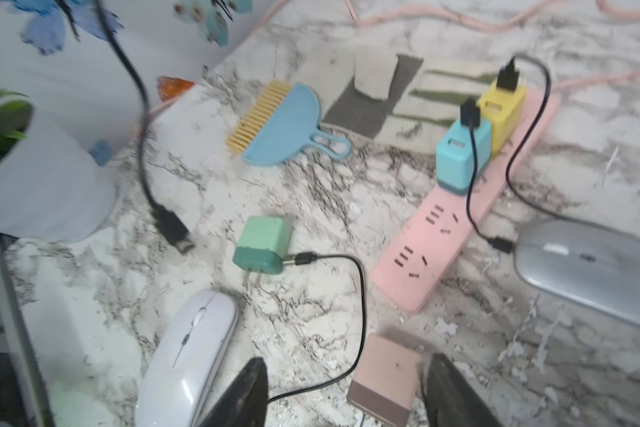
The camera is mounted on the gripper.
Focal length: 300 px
Operator: The pink charger @ <385, 378>: how wide?
Robot: around 4.1 cm
Operator: Distance from the pink charger @ <385, 378> to the pink strip @ <431, 254>?
Robot: around 8.8 cm
Operator: camera to the pink strip @ <431, 254> distance pls
Robot: around 22.9 cm
